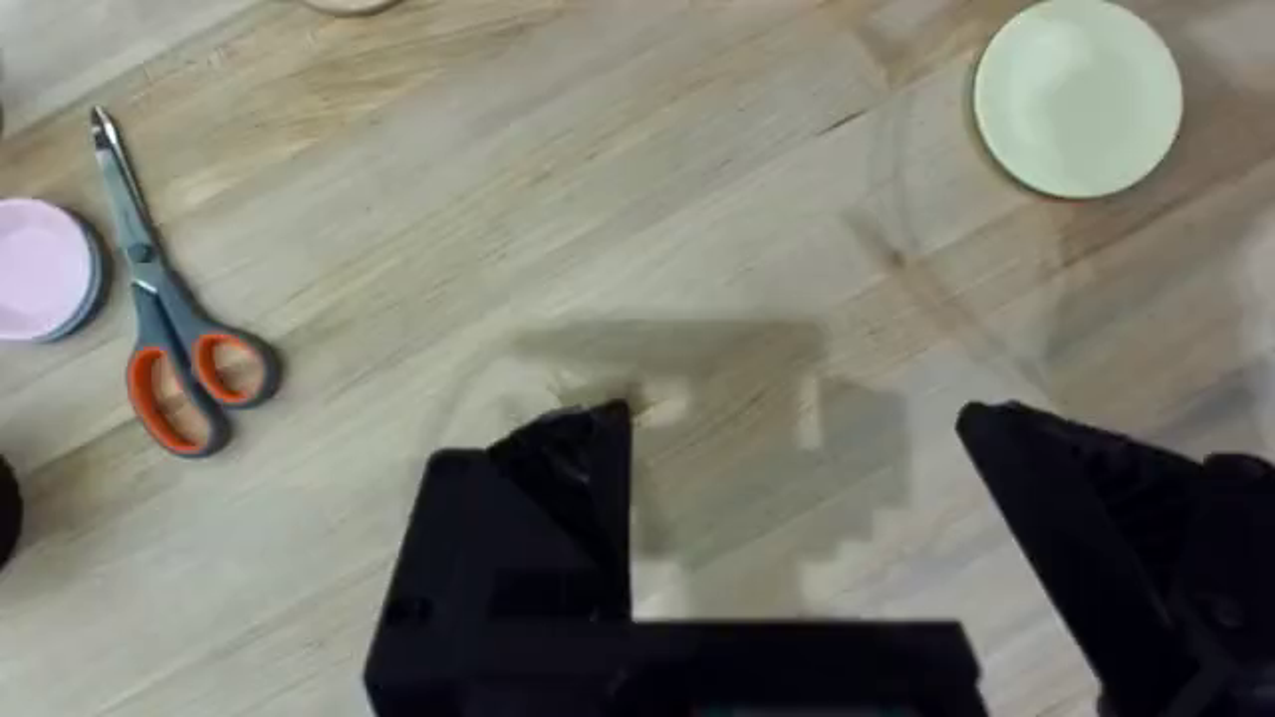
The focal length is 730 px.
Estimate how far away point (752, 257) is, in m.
0.41
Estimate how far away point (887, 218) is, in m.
0.41
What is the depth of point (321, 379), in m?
0.41
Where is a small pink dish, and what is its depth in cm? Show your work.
Location: (42, 269)
Opposite edges: (54, 204), (54, 339)
Size in pixels = 339 − 204 = 135 px
Real size ≈ 7.6 cm
Distance from the camera = focal length × real size / size in pixels = 730 × 7.6 / 135 = 41.1 cm
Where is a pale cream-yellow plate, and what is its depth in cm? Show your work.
Location: (1078, 98)
Opposite edges: (971, 99), (1182, 99)
Size in pixels = 1182 − 971 = 211 px
Real size ≈ 11.5 cm
Distance from the camera = focal length × real size / size in pixels = 730 × 11.5 / 211 = 39.8 cm
